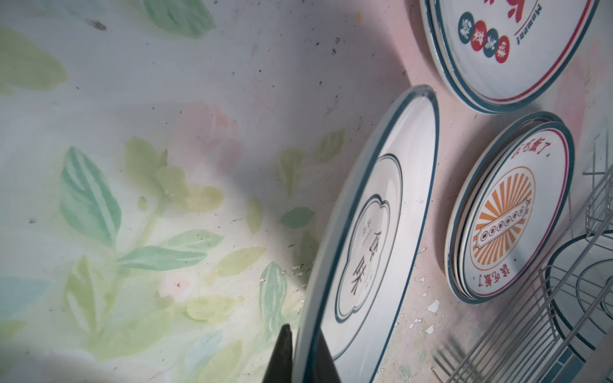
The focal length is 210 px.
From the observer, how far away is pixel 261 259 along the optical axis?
0.160 metres

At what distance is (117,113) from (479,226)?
311 mm

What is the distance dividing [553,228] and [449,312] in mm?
160

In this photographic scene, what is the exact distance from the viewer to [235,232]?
14.7 centimetres

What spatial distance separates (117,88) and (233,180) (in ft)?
0.226

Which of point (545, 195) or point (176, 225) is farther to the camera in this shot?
point (545, 195)

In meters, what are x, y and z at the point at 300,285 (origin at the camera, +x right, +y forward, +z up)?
(0.002, 0.180, -0.059)

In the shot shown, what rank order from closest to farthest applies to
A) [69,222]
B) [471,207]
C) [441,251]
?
[69,222] < [471,207] < [441,251]

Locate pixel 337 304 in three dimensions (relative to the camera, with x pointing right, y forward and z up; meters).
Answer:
(0.021, 0.115, -0.048)

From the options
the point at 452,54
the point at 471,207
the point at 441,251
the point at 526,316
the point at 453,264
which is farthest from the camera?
the point at 526,316

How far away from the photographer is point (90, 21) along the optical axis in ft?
0.317

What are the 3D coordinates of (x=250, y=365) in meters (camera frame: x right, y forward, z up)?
(-0.041, 0.182, -0.123)

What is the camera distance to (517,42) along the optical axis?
0.179m

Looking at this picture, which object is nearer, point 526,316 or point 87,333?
point 87,333

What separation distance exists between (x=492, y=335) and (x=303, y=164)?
436mm

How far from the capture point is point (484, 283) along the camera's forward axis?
0.253 meters

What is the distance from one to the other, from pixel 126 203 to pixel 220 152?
57 millimetres

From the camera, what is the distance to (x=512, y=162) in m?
0.212

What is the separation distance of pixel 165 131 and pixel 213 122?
1.01 inches

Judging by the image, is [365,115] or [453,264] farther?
[453,264]

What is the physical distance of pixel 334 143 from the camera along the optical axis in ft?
0.514

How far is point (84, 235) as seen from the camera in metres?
0.116

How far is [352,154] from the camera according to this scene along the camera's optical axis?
0.542 feet
